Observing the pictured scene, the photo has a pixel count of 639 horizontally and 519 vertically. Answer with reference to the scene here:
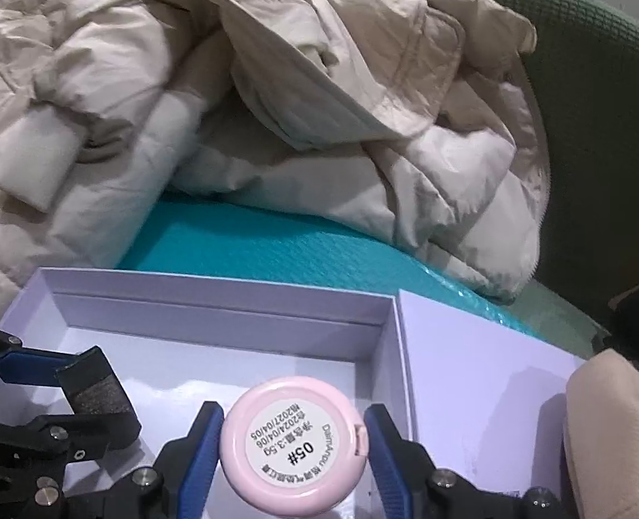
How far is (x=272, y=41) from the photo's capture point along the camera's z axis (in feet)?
0.561

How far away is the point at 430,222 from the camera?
0.242m

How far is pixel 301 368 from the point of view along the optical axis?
0.199 metres

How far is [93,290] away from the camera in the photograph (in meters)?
0.181

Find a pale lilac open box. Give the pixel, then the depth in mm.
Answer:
(217, 305), 186 mm

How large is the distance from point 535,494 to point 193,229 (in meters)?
0.257

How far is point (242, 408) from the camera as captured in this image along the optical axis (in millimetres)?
103

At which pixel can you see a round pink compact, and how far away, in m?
(295,453), 0.091 m

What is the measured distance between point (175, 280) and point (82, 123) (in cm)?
11.7

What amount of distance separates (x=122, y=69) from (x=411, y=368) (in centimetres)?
23.4

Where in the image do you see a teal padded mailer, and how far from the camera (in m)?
(273, 247), 0.242 m

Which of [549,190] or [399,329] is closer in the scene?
[399,329]

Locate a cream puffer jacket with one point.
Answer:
(239, 101)

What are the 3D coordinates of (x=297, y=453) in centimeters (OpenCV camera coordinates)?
(-0.6, 5.8, 9.1)

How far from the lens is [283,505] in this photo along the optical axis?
0.081 metres

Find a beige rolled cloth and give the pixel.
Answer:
(630, 465)

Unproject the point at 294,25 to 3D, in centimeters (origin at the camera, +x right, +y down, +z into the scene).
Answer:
(-1.3, -16.7, 20.2)

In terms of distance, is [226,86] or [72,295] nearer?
[72,295]

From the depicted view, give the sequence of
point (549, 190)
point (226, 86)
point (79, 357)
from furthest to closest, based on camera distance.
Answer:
point (549, 190) > point (226, 86) > point (79, 357)

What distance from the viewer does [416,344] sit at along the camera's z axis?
0.500 ft

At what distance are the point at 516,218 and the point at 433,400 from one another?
224 mm

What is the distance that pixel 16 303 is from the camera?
0.148 metres
